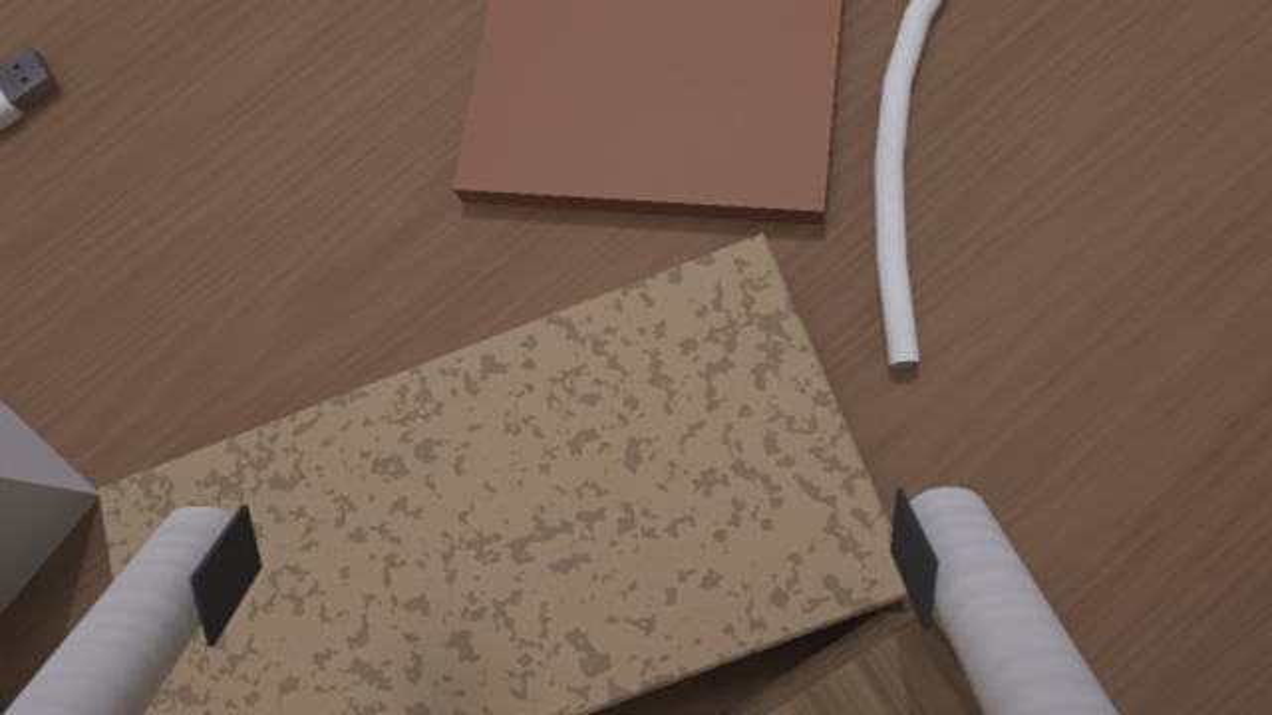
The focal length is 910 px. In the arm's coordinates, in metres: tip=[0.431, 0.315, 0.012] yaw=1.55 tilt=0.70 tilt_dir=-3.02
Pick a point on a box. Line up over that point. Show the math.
Box: pixel (537, 515)
Going straight down, the gripper lands at: (632, 554)
Offset right in the image ~ -0.018 m
Offset up in the image ~ 0.008 m
Image right, in the arm's axes = (cos(yaw), sin(yaw)) = (cos(1.55), sin(1.55)) = (0.021, 1.000)
Image up, in the arm's axes = (-sin(yaw), cos(yaw)) = (-1.000, 0.021)
Move = offset right * image right + offset up * image up = -0.018 * (0.021, 1.000) + 0.008 * (-1.000, 0.021) = (-0.008, -0.018) m
Goal = tip + move = (0.431, 0.315) + (-0.008, -0.018) = (0.423, 0.297) m
Length of the move = sqrt((-0.008)**2 + (-0.018)**2) = 0.01970 m
Lined up already (within 0.02 m)? 0.01970 < 0.02, so yes
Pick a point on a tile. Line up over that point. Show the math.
Tile: pixel (654, 108)
Going straight down, the gripper lands at: (632, 554)
Offset right in the image ~ 0.005 m
Offset up in the image ~ 0.101 m
Image right, in the arm's axes = (cos(yaw), sin(yaw)) = (cos(1.55), sin(1.55)) = (0.021, 1.000)
Image up, in the arm's axes = (-sin(yaw), cos(yaw)) = (-1.000, 0.021)
Move = offset right * image right + offset up * image up = 0.005 * (0.021, 1.000) + 0.101 * (-1.000, 0.021) = (-0.101, 0.007) m
Goal = tip + move = (0.431, 0.315) + (-0.101, 0.007) = (0.330, 0.322) m
Length of the move = sqrt((-0.101)**2 + 0.007**2) = 0.101 m
Lined up already (within 0.02 m)? 0.101 >= 0.02, so no
